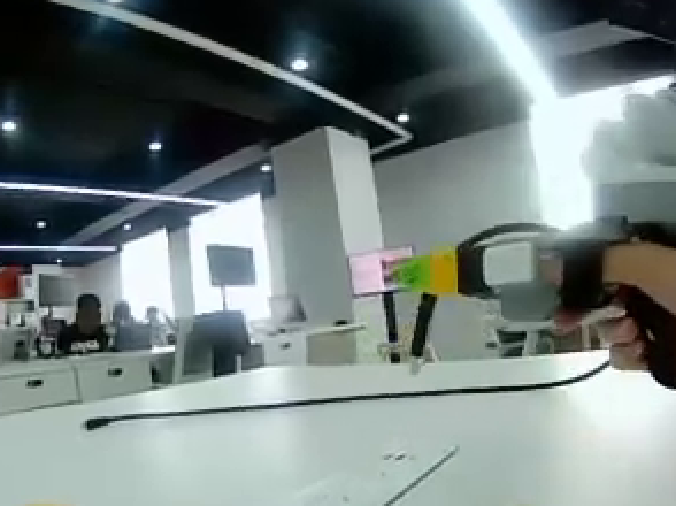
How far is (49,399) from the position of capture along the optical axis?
68.90 inches

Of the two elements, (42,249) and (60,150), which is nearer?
(60,150)

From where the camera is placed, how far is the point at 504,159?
4.917 m

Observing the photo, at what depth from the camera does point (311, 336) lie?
11.077 feet

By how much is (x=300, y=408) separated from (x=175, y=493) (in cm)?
27.8

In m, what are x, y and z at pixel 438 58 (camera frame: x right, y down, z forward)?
(0.873, -1.634, 3.818)

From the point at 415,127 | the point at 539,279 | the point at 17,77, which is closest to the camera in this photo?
the point at 539,279

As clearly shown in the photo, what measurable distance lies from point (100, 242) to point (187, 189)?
142.1cm

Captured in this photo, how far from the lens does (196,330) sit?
2.261 meters

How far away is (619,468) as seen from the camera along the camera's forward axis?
236mm

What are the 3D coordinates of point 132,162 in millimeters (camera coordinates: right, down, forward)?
(-2238, -1034, 4950)

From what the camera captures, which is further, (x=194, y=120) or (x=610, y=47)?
(x=194, y=120)

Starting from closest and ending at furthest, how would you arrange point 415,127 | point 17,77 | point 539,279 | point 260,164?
point 539,279, point 17,77, point 415,127, point 260,164

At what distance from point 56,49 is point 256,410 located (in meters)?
3.246

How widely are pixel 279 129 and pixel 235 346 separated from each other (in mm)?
3088

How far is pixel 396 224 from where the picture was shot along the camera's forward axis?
18.732 ft

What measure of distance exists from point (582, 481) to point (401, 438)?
0.177 m

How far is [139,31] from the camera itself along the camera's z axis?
2814 mm

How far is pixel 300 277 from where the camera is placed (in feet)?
14.922

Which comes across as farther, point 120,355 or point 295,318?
point 295,318

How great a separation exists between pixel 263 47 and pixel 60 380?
2679mm

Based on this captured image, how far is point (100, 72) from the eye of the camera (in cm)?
313.5

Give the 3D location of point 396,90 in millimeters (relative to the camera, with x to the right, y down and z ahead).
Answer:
(564, -1491, 4295)
